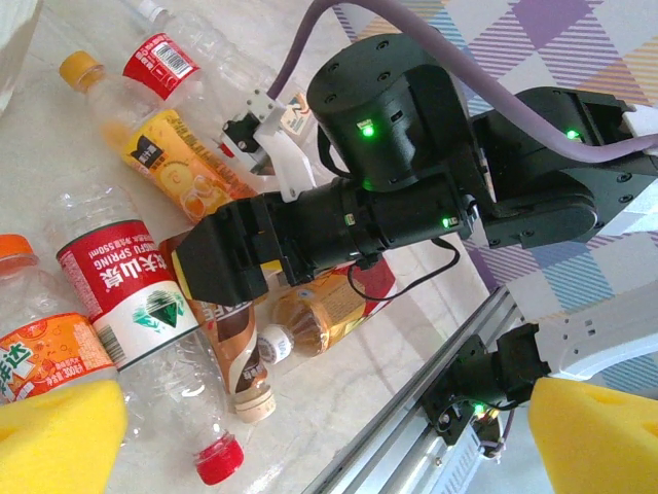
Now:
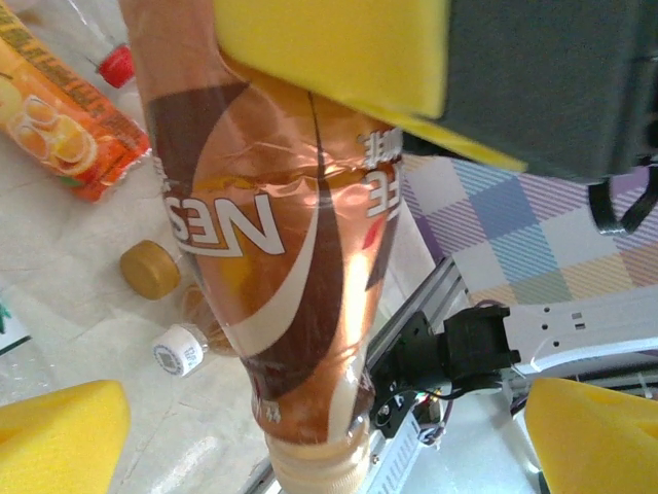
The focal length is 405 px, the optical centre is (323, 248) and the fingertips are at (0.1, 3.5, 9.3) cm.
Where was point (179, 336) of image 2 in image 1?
[274, 331]
